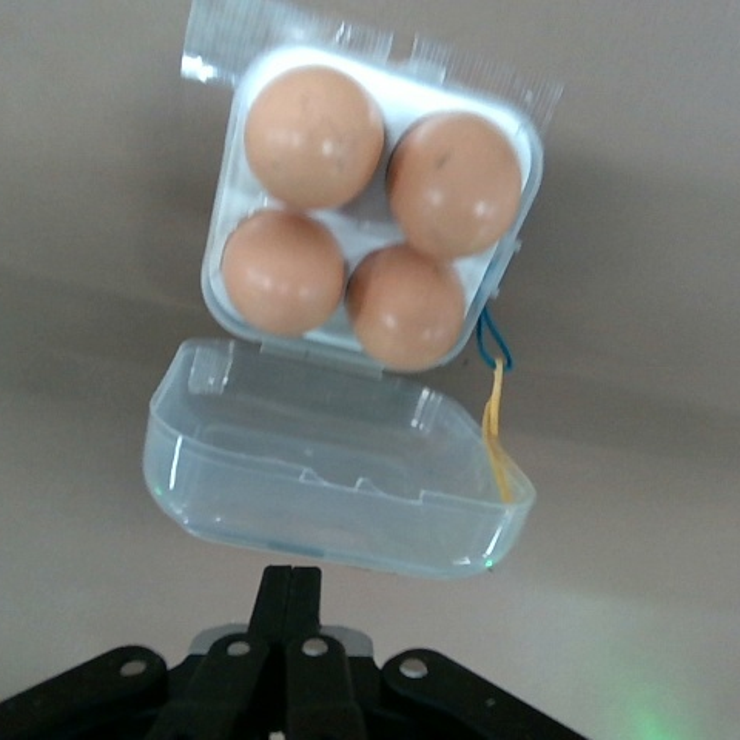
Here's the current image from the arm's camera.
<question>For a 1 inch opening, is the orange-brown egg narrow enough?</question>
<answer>nope</answer>
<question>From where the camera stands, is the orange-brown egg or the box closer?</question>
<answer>the orange-brown egg</answer>
